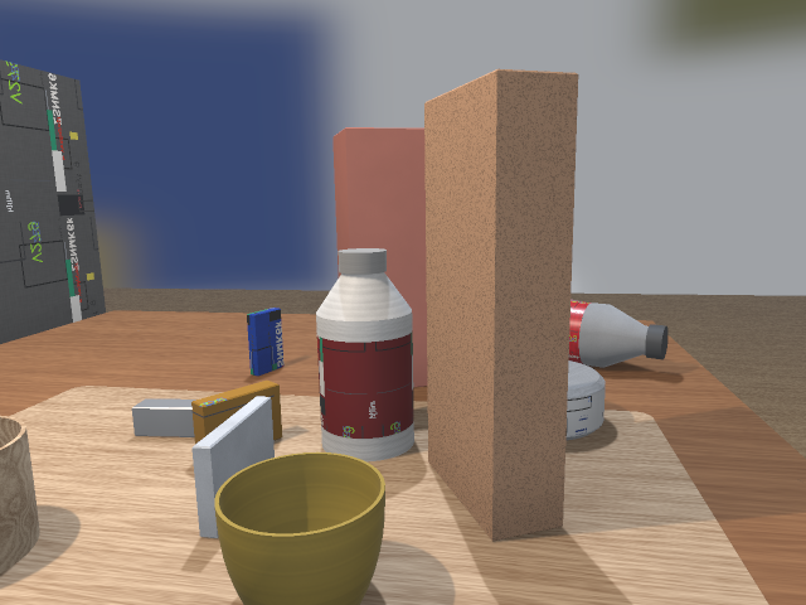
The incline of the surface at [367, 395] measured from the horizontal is 90°.
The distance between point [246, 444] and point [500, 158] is 194 mm.
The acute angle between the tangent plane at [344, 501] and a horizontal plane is 81°.
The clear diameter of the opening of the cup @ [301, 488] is 63 mm.
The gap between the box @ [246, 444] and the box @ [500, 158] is 91 mm.
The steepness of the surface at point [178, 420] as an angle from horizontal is 90°.
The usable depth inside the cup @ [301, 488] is 43 mm.
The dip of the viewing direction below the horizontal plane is 10°.
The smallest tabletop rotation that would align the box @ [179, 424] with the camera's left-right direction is 5°.
